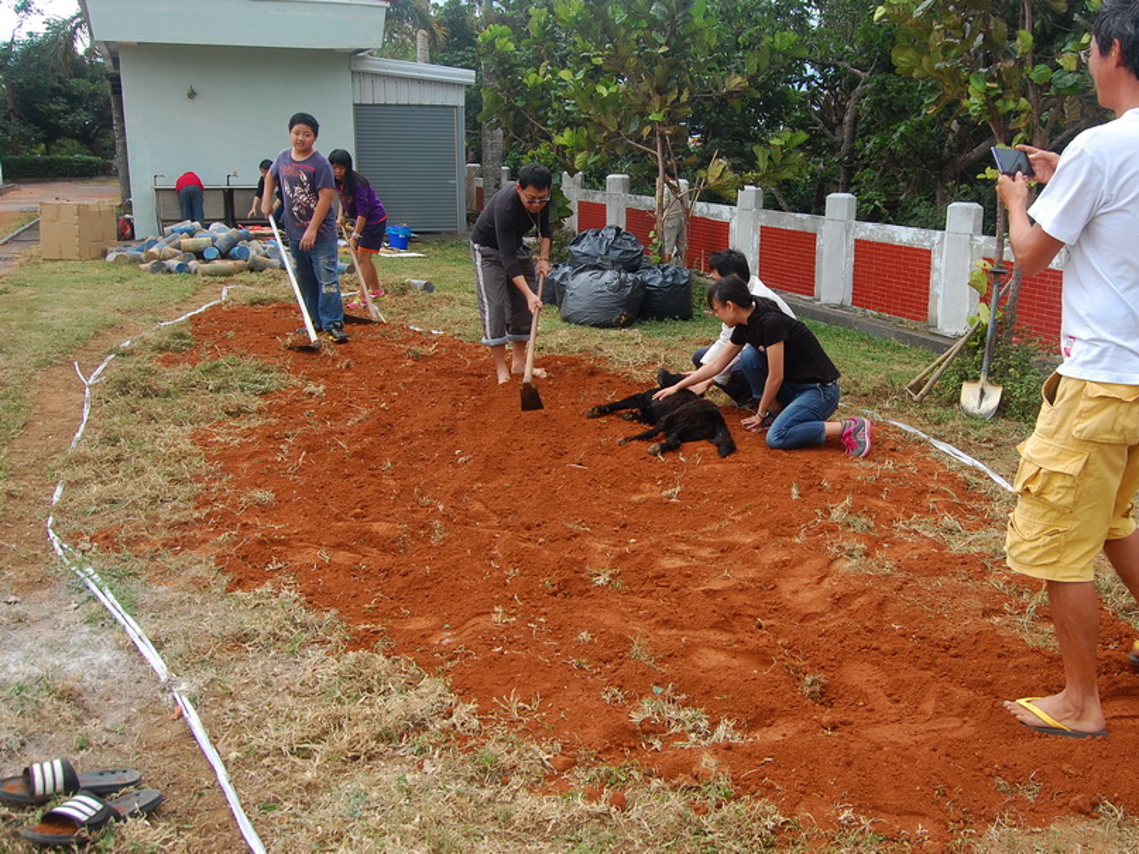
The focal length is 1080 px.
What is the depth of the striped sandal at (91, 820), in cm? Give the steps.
Edge pixels: (31, 842), (150, 788)
Physical size: about 31.7 cm
Apparent size = sqrt((150 - 31)^2 + (842 - 788)^2) = 131 px
Depth = focal length * physical size / apparent size = 1080 * 31.7 / 131 = 261.3 cm
